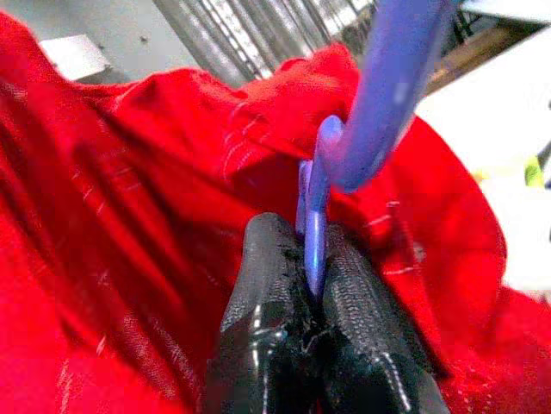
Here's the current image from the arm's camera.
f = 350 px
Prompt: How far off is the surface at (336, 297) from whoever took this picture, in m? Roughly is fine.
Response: approx. 0.06 m

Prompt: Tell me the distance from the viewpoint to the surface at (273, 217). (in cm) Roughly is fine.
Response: approx. 8 cm

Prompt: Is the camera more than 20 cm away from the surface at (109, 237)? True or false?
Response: false

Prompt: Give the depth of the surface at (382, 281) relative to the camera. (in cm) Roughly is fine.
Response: approx. 7 cm

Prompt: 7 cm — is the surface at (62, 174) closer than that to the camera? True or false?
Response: false

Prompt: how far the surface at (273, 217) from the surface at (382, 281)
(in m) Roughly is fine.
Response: approx. 0.03 m

